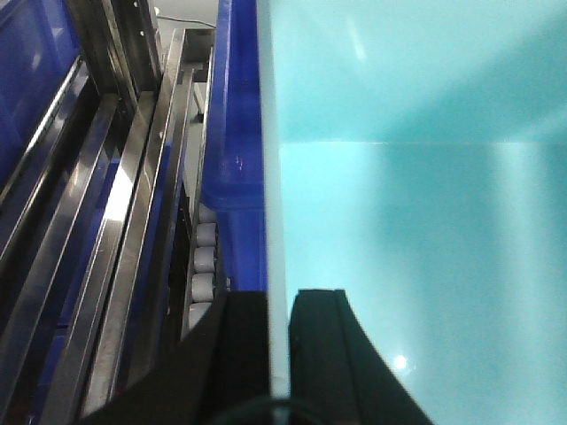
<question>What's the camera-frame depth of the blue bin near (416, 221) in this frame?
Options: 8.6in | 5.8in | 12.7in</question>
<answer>8.6in</answer>
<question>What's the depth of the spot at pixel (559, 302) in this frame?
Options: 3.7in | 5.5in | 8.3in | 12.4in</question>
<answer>8.3in</answer>
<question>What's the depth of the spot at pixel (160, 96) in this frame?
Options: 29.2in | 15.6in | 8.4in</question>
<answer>29.2in</answer>
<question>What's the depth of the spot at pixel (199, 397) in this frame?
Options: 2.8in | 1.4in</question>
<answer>2.8in</answer>
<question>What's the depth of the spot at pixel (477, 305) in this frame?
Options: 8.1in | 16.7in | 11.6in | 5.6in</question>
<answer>8.1in</answer>
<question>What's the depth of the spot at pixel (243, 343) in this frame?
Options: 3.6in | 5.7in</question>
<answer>3.6in</answer>
